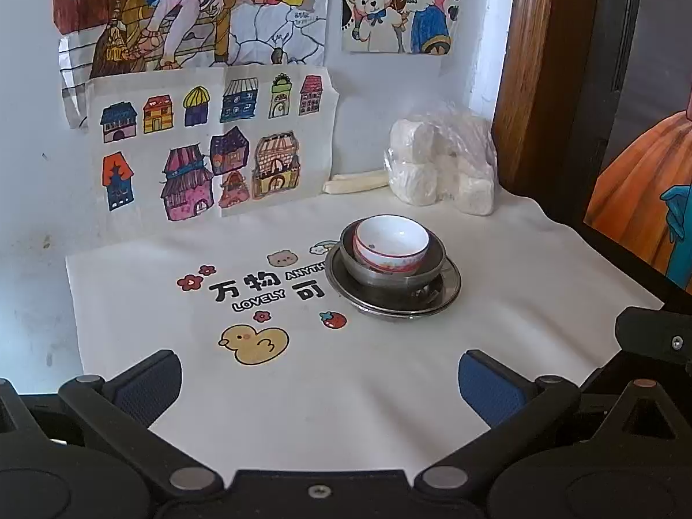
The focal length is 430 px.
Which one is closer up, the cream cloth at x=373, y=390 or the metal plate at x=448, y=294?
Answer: cream cloth
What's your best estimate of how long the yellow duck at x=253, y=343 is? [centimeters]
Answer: 7.5
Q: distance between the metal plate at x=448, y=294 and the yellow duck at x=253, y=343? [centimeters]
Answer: 24.1
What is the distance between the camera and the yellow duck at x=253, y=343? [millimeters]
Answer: 457
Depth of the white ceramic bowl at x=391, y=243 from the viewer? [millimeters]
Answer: 518
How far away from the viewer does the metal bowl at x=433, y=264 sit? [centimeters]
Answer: 49.6
